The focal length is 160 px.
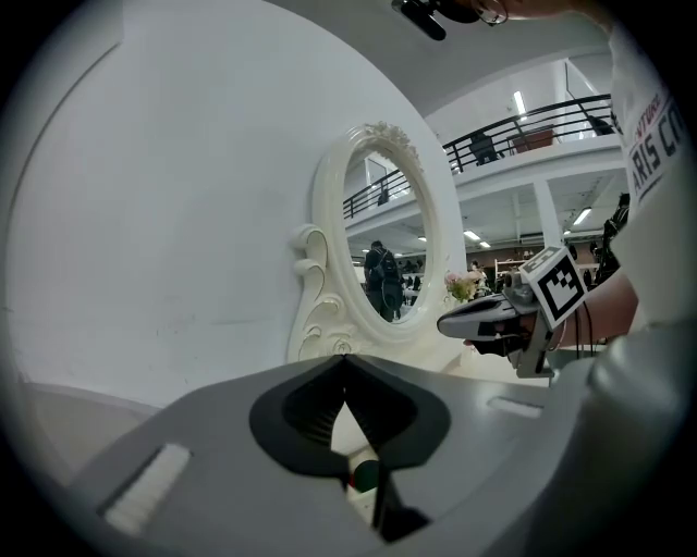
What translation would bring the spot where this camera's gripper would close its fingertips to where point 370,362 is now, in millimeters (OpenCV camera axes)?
(8, 0, -17)

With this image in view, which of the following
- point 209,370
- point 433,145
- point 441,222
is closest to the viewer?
point 209,370

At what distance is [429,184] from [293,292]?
646mm

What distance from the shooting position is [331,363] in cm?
9.4

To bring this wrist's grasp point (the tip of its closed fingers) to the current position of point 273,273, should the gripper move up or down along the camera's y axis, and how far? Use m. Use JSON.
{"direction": "up", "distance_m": 0.057}

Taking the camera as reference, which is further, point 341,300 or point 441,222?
point 441,222

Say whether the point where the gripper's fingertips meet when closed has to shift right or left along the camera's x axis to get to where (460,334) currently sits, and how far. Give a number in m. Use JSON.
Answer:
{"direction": "right", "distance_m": 0.141}

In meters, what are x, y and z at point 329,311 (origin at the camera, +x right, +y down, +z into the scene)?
(-0.029, 0.067, 0.301)

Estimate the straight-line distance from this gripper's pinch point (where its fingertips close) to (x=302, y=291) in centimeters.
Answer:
22.7

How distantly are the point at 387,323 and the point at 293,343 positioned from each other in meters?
0.226

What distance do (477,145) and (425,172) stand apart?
3.405 metres

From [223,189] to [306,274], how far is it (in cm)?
21.9

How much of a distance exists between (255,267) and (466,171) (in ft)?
11.611

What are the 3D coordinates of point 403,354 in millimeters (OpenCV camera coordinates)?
(172, 233, 445)

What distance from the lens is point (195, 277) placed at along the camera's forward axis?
210 millimetres

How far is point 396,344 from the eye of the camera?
1.363 ft

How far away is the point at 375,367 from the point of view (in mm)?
86

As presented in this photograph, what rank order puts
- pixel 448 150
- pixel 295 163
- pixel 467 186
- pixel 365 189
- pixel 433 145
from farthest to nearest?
pixel 448 150 > pixel 467 186 > pixel 433 145 > pixel 365 189 > pixel 295 163

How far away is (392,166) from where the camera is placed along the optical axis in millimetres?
520

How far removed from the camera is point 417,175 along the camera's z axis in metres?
0.545

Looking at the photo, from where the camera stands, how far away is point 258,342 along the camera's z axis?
0.261 meters

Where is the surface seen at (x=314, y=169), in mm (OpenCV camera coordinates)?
(-71, -247, 338)

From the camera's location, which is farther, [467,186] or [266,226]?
[467,186]

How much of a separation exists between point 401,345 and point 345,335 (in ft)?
0.693

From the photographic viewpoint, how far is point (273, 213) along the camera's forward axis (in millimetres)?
290

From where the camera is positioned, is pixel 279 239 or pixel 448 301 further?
pixel 448 301

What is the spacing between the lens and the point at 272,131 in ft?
0.913
